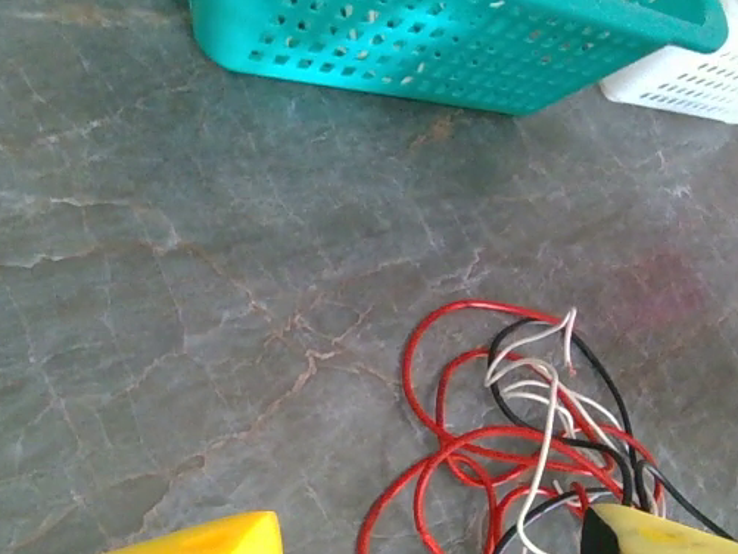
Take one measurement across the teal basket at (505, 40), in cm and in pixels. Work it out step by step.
Physical size ≈ 23.5 cm
Opposite edges: (198, 41), (724, 41)
Size in the image = 724 - 198 = 526 px
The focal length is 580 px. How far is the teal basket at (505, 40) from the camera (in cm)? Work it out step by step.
Distance = focal length * physical size / size in the image = 580 * 23.5 / 526 = 25.9 cm
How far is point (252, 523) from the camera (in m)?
0.084
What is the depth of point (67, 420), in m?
0.175
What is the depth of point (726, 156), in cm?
46.9
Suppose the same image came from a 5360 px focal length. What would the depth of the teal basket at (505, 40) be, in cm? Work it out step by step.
Distance = focal length * physical size / size in the image = 5360 * 23.5 / 526 = 239.5 cm
